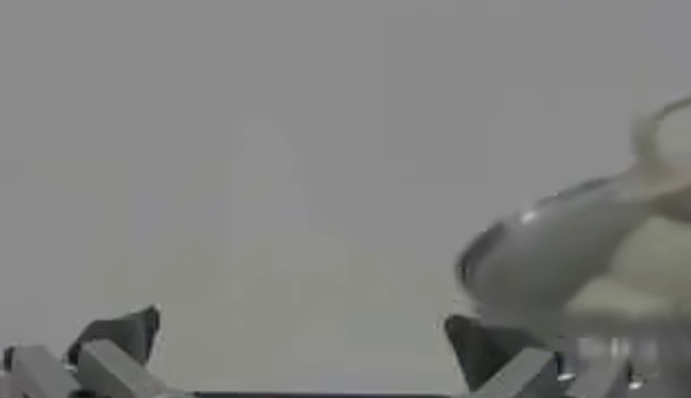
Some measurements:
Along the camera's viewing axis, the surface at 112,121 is 69cm out.
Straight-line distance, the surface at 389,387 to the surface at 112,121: 37cm.
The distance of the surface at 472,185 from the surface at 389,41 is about 16cm.
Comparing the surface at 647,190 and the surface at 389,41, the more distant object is the surface at 389,41.
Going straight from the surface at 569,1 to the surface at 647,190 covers 25cm.
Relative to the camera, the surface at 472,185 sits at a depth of 71cm.
